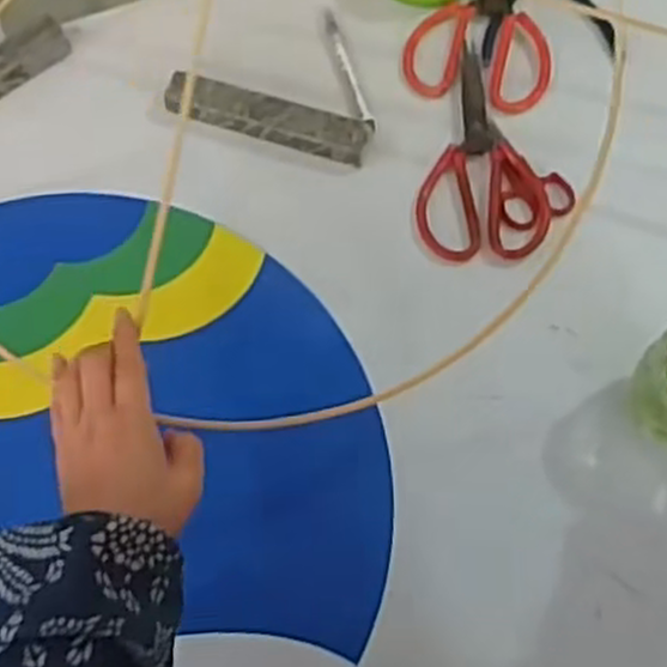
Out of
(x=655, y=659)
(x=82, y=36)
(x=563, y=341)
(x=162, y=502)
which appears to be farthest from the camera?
(x=82, y=36)

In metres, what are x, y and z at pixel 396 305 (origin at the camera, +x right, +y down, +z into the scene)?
(0.050, -0.022, 0.766)

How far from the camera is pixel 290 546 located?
686 mm

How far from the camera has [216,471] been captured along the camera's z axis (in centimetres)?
68.9

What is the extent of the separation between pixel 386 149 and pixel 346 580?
36.2 centimetres

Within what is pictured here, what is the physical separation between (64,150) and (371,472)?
41.0 cm

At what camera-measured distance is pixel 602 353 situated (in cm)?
74.9

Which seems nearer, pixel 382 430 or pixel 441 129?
pixel 382 430

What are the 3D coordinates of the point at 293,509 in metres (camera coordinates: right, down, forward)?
(-0.029, 0.129, 0.692)

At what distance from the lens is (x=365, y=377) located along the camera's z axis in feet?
2.416

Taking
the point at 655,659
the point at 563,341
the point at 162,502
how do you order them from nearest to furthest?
the point at 162,502, the point at 655,659, the point at 563,341

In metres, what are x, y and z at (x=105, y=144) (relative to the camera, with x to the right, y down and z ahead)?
(-0.208, -0.172, 0.855)

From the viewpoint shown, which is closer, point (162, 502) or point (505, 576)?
point (162, 502)

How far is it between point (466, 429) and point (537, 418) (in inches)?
2.15

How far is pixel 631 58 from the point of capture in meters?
0.848

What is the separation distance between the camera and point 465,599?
68.8cm

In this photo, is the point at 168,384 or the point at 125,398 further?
the point at 168,384

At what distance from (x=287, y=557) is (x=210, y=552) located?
56mm

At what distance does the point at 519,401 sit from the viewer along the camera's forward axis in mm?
741

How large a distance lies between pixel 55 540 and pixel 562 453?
0.397 metres

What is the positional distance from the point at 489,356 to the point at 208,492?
240 millimetres

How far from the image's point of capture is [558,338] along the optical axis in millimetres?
754

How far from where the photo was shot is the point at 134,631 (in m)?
0.487
